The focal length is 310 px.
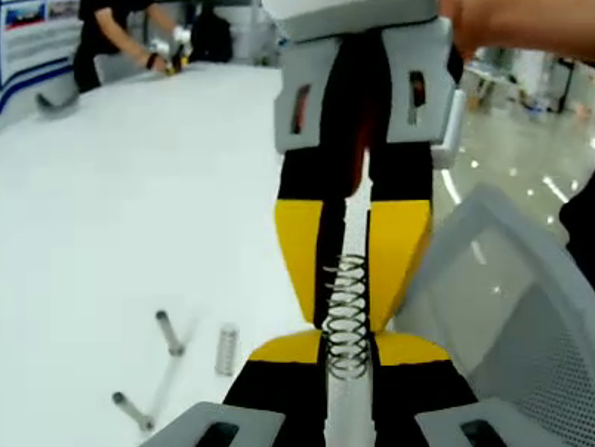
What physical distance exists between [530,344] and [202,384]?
28.0 centimetres

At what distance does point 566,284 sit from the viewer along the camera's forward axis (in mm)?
174

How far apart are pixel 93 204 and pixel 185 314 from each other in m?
0.28

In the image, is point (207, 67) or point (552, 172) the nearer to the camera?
point (207, 67)

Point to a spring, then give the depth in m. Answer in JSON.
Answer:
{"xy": [348, 317], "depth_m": 0.110}

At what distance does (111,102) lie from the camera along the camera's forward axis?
91.1cm

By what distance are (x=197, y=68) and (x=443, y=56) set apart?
168.5 centimetres

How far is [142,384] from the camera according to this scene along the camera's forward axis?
0.23 meters

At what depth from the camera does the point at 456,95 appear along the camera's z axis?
101mm

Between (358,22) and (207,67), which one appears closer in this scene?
(358,22)

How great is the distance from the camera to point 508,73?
434.2cm

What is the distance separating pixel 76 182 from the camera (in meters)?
0.48

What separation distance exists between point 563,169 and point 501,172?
1.18 metres

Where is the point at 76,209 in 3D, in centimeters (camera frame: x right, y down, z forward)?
(-36.5, -0.9, 42.3)

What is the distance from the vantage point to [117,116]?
79.6cm

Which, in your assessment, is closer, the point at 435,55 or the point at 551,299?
the point at 435,55

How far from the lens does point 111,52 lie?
44.16 inches

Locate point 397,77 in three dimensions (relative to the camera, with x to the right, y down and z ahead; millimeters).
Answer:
(39, -58, 111)
